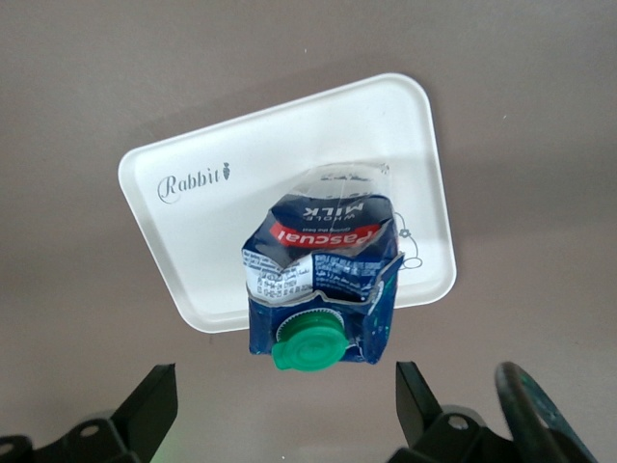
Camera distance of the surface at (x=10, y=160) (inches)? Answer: 15.6 inches
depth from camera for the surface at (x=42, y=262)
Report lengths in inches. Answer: 17.4 inches
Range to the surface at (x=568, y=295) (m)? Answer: 0.353 meters
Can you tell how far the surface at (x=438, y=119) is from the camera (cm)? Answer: 31.2 centimeters
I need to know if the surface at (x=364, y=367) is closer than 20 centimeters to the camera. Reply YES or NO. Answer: NO
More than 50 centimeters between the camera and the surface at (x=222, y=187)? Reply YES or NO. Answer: NO
